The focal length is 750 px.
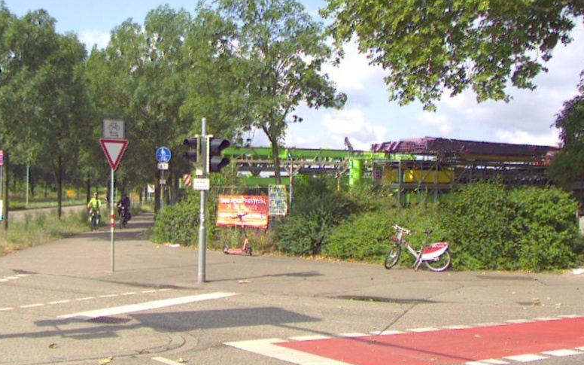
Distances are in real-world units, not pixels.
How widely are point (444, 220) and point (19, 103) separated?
551 inches

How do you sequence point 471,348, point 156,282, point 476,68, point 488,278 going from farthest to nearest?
point 476,68 → point 488,278 → point 156,282 → point 471,348

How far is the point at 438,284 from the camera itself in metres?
16.9

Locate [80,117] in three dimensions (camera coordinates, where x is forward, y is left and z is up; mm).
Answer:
(30517, 8880, 2643)

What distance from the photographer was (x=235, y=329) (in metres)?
9.79

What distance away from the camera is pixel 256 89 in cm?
2211

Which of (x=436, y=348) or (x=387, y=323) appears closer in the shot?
(x=436, y=348)

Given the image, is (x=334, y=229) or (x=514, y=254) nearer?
(x=514, y=254)

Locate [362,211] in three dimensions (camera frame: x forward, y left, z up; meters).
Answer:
(22.53, -1.94, -0.80)

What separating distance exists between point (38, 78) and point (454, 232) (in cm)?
1454

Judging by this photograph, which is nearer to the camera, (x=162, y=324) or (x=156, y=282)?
(x=162, y=324)

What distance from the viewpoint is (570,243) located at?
20.2 m

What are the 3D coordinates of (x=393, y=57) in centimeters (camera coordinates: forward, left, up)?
(2286, -281, 346)

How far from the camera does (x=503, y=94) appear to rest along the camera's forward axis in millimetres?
21118

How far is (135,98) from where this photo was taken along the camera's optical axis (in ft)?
97.4

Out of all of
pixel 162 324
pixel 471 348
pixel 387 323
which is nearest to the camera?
pixel 471 348

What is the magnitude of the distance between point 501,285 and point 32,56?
17.3m

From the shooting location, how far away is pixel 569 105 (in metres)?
24.2

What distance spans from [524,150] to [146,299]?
67.8 ft

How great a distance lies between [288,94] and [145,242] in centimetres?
777

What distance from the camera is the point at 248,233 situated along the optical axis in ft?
76.2

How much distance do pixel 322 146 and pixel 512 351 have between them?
25.6 meters

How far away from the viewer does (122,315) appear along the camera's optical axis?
10640 mm
